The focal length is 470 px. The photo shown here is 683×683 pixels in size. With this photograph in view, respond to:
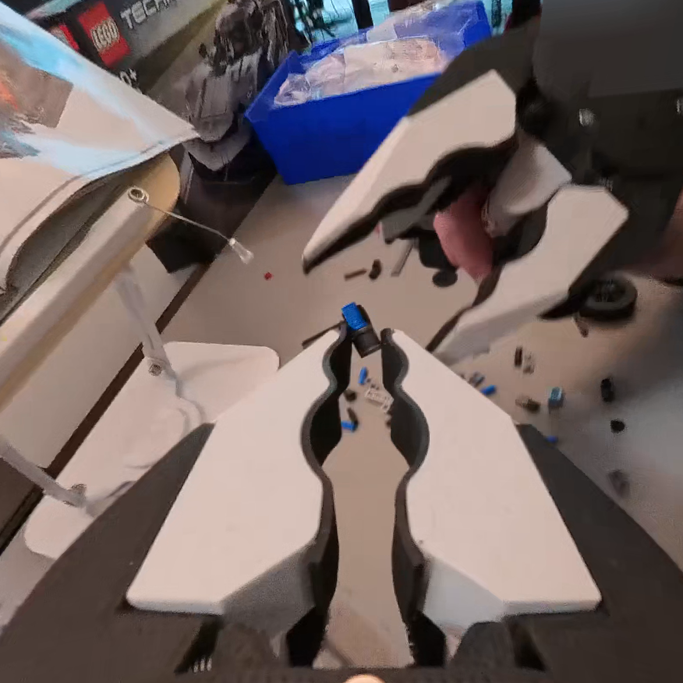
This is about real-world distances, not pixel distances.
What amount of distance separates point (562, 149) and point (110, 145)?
0.301m

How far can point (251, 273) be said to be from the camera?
56.4cm

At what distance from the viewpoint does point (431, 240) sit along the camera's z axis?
0.493 m

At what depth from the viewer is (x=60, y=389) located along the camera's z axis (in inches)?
20.73

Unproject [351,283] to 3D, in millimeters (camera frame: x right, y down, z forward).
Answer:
(13, -58, 492)

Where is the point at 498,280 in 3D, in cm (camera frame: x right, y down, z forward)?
(5.4, -2.0, 16.0)

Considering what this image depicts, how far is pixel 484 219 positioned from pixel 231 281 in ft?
1.295

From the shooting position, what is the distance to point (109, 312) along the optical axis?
23.71 inches

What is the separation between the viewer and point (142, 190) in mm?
341

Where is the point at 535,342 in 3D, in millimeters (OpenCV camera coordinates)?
(156, 2, 367)

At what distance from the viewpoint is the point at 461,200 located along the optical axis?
222 mm

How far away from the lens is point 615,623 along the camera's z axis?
56 mm

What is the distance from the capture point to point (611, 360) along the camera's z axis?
1.095 ft

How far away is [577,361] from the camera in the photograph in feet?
1.123

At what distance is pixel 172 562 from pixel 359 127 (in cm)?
60.2
